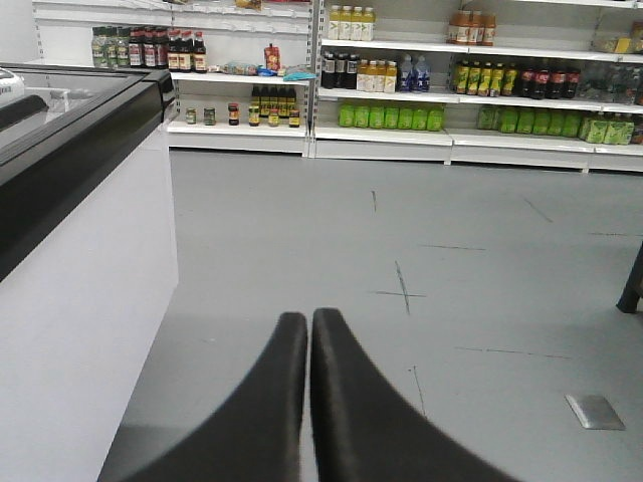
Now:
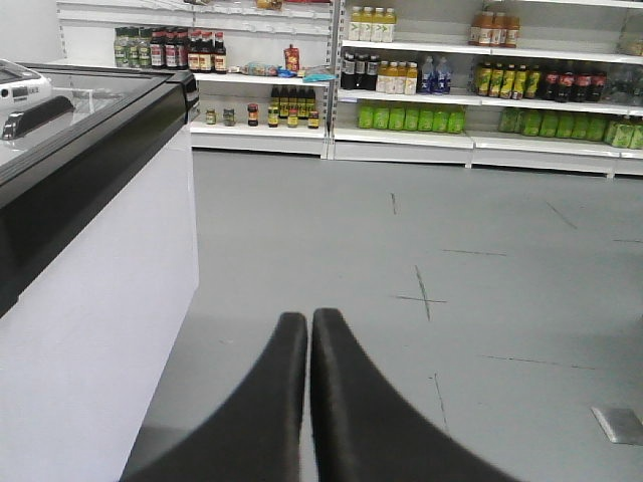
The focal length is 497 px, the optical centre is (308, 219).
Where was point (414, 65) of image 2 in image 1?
[393, 64]
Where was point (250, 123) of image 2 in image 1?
[231, 122]
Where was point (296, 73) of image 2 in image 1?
[277, 72]
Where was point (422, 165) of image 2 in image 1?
[402, 162]
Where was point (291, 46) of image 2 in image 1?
[271, 45]
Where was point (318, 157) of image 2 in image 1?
[300, 155]
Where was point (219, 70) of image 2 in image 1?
[199, 70]
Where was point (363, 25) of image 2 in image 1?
[342, 24]
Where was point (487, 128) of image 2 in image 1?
[466, 125]
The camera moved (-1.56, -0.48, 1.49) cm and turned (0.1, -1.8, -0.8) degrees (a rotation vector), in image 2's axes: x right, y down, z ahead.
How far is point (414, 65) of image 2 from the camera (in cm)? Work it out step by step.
Match in image 1: (393, 64)
Lens distortion: small
With the camera's turn undone = (393, 64) rotated by (-0.1, 1.8, 0.8) degrees = (411, 65)
Parallax in x = 411 - 414 = -3 px, too small to triangulate
Depth ≈ 307.8 cm
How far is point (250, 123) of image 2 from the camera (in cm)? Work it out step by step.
Match in image 1: (231, 122)
Lens distortion: small
With the camera's turn undone = (231, 122) rotated by (-0.1, 1.8, 0.8) degrees = (248, 122)
Parallax in x = 248 - 250 = -2 px, too small to triangulate
Depth ≈ 327.2 cm
